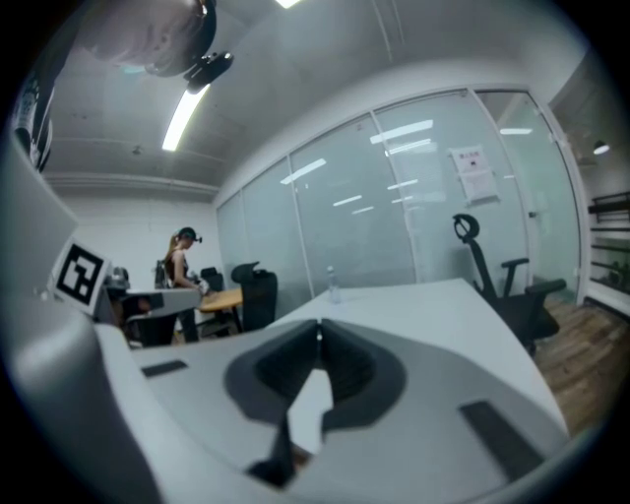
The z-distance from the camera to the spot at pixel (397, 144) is 1069 mm.
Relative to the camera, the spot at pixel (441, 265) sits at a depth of 993 mm.
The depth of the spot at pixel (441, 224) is 973 mm.
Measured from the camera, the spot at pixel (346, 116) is 1280 mm away.
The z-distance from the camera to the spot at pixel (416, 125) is 946 mm.
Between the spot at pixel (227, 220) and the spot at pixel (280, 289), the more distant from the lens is the spot at pixel (227, 220).
